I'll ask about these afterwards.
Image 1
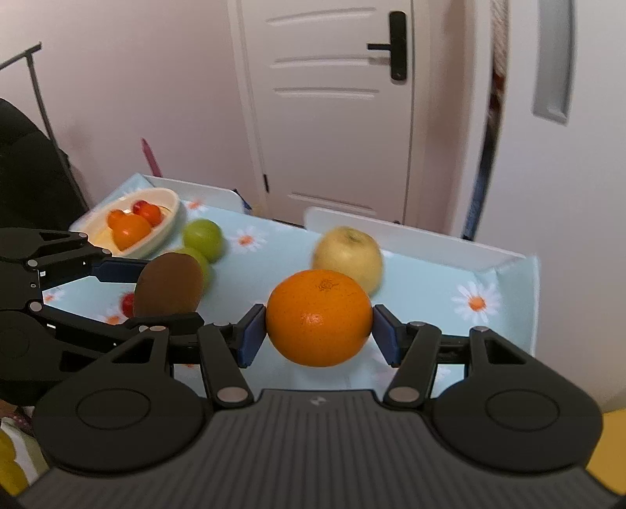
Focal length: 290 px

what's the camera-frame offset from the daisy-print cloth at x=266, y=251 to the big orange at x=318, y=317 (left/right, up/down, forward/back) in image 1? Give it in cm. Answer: Right by 6.2 centimeters, down by 1.8 centimeters, back by 23.8 centimeters
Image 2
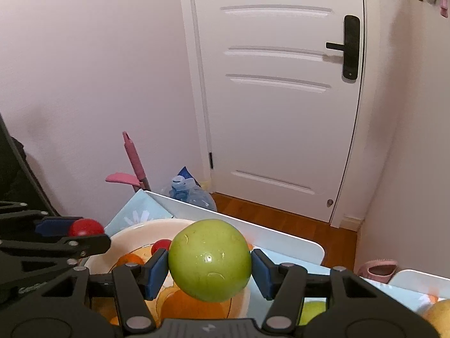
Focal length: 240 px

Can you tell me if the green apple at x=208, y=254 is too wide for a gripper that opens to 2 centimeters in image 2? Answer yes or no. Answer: Yes
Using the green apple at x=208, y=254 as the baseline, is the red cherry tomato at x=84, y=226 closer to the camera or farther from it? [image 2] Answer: Farther
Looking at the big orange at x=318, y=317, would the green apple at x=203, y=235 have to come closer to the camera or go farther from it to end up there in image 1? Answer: Closer
